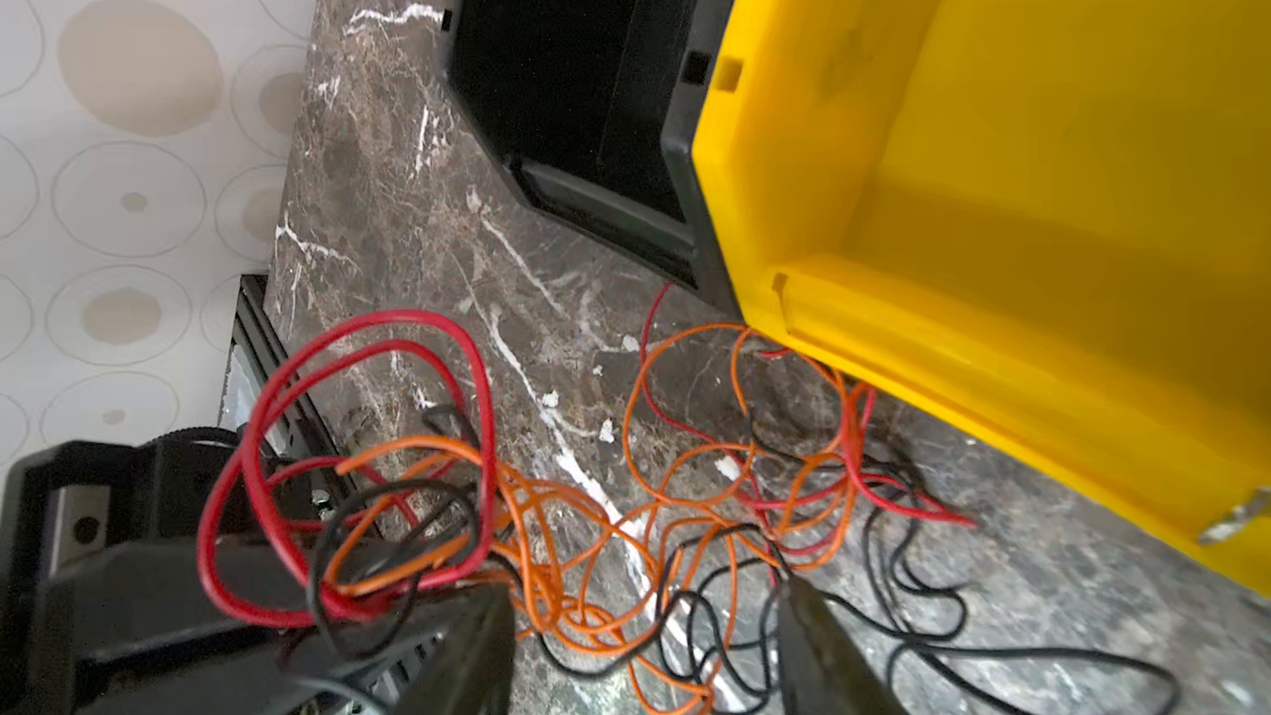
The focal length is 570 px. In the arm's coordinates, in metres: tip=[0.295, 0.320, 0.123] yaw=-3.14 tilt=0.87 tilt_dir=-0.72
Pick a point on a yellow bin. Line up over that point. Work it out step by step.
Yellow bin: pixel (1078, 135)
Where the gripper would land: (864, 483)
Error right in the picture ~ 0.055 m
Error up in the picture ~ 0.089 m
Picture right, in the arm's axes = (cos(yaw), sin(yaw)) = (cos(-3.14), sin(-3.14)) = (-1.000, -0.002)
Picture up, in the arm's axes = (-sin(yaw), cos(yaw)) = (0.002, -1.000)
Move = error right * picture right + error up * picture up = 0.055 * (-1.000, -0.002) + 0.089 * (0.002, -1.000) = (-0.055, -0.089) m
Target = tip + move = (0.295, 0.320) + (-0.055, -0.089) = (0.240, 0.231) m
Length of the move = sqrt((-0.055)**2 + (-0.089)**2) = 0.105 m
Lined up to begin with (within 0.02 m)? 0.105 >= 0.02, so no
